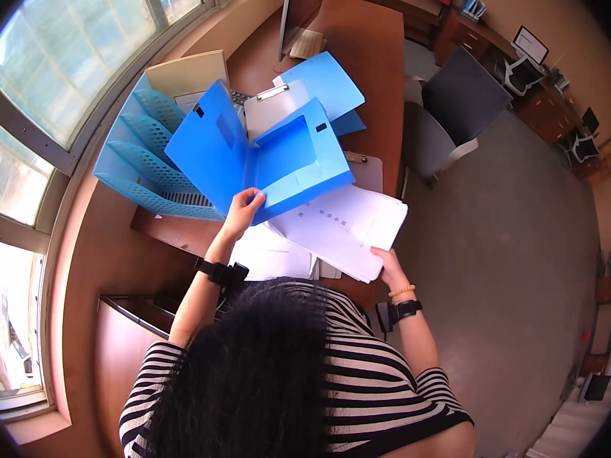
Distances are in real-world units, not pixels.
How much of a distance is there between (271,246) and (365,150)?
0.437 metres

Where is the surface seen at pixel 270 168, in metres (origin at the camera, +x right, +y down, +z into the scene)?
(-0.097, -0.170, 0.633)

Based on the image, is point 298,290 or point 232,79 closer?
point 298,290

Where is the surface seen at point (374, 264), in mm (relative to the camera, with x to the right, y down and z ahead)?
(155, 80, 512)

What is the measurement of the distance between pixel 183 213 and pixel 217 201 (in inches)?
9.73

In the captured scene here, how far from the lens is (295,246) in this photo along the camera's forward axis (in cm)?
61.9

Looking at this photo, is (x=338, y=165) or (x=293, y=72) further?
(x=293, y=72)

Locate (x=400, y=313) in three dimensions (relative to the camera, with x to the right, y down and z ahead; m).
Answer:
(0.206, 0.184, 0.456)

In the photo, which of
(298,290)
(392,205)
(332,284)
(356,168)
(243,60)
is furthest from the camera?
(243,60)

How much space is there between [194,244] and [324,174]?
1.484 ft

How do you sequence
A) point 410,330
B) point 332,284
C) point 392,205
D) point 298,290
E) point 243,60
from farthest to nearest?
1. point 243,60
2. point 332,284
3. point 392,205
4. point 410,330
5. point 298,290

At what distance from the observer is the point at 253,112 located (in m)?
0.720

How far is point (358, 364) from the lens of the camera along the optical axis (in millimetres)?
199

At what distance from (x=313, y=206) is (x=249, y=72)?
1048 millimetres

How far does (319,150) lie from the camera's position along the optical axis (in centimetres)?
45.6

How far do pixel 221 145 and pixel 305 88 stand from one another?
0.379 m

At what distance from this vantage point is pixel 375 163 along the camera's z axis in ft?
2.335

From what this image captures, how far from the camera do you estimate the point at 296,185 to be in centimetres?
44.0

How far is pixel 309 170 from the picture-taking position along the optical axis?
0.441 m

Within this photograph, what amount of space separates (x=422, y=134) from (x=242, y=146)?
1236 millimetres

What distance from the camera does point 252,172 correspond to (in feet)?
2.006

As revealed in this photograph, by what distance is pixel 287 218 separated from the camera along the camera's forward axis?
610 mm

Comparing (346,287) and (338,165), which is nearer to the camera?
(338,165)
